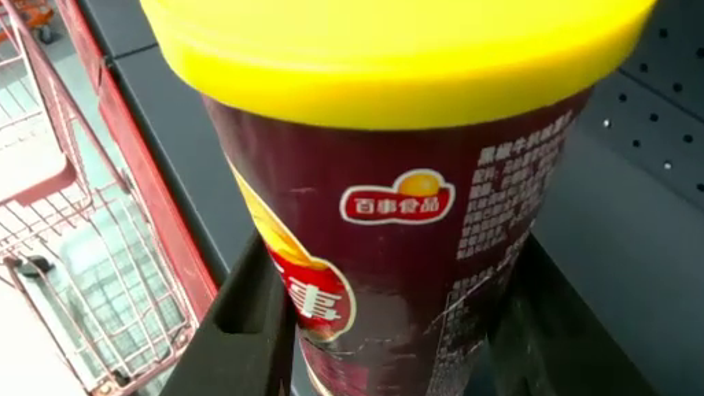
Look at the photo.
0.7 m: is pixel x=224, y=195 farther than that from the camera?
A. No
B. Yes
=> A
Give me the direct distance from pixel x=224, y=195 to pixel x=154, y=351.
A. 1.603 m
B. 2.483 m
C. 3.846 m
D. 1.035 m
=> D
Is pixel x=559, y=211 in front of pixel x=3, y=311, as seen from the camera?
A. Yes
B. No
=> A
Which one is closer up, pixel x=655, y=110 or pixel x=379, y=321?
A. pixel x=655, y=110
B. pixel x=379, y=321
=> B
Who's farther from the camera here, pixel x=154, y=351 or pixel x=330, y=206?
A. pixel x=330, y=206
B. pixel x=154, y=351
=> B
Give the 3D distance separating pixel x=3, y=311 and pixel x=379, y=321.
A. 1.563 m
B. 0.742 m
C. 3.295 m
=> A
